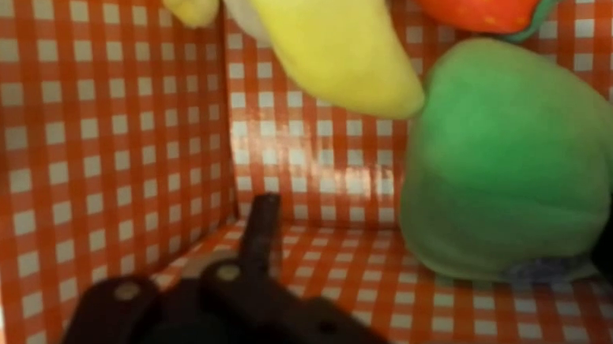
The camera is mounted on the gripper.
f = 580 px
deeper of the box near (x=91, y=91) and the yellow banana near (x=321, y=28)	The box.
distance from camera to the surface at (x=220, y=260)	11.9 cm.
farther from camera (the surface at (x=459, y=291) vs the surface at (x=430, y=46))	The surface at (x=430, y=46).
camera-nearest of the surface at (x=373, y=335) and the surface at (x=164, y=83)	The surface at (x=373, y=335).
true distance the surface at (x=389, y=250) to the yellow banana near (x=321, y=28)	8.2 cm.
